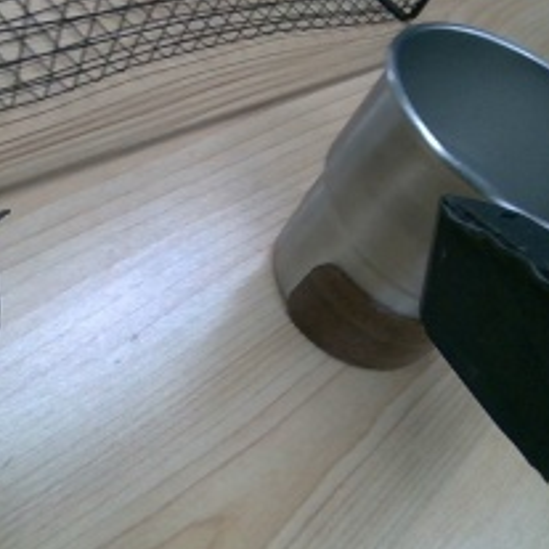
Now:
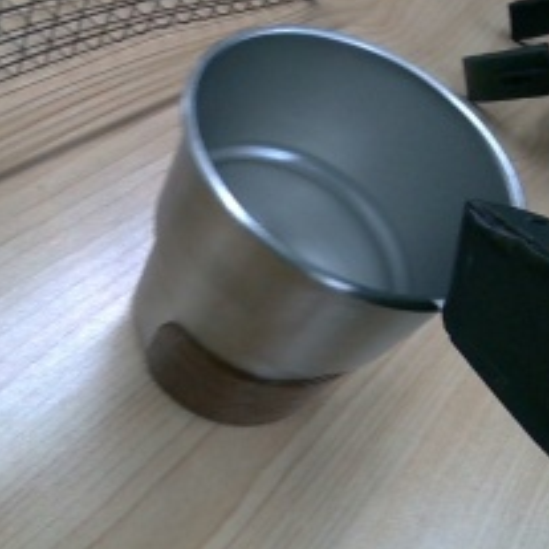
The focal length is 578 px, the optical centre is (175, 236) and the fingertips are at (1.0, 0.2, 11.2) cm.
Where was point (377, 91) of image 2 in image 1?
[524, 90]
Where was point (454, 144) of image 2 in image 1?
out of view
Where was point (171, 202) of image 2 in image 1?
[360, 151]
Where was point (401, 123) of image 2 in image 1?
[540, 119]
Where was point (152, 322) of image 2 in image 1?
[303, 266]
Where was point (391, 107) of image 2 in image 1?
[533, 105]
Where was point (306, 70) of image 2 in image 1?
[466, 65]
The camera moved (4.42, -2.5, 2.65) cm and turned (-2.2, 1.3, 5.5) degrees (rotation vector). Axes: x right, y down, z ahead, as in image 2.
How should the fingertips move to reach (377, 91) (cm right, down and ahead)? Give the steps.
In image 1: (524, 90)
Lens distortion: small
With the camera's turn undone = (524, 90) rotated by (2.2, -1.3, -5.5) degrees = (494, 36)
Shift in x = 494 − 377 = 117 px
Pixels from centre = 494 − 175 = 319 px
Depth = (focal length × move right − pixels from centre × move ahead) / shift = (578 × 4.42 − 319 × 2.65) / 117 = (2554.76 − 845.35) / 117 = 1709.41 / 117 = 14.6 cm
Right of the camera = (x − centre x) × depth / focal length = (377 − 175) × 14.6 / 578 = 5.1 cm
Down from the camera = (y − centre y) × depth / focal length = (91 − 236) × 14.6 / 578 = -3.7 cm
From the fingertips = (right, down, depth) − fingertips = (5.1, -3.7, 14.6) − (1.0, 0.2, 11.2) = (4.1, -3.9, 3.4) cm
Between the fingers? no
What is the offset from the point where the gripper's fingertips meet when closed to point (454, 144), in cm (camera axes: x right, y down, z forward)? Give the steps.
In image 1: out of view, so can't triangulate
Depth ≈ 14.5 cm
Right of the camera = (x − centre x) × depth / focal length = (454 − 175) × 14.5 / 578 = 7.0 cm
Down from the camera = (y − centre y) × depth / focal length = (144 − 236) × 14.5 / 578 = -2.3 cm
From the fingertips = (right, down, depth) − fingertips = (7.0, -2.3, 14.5) − (1.0, 0.2, 11.2) = (6.0, -2.5, 3.3) cm
Between the fingers? no
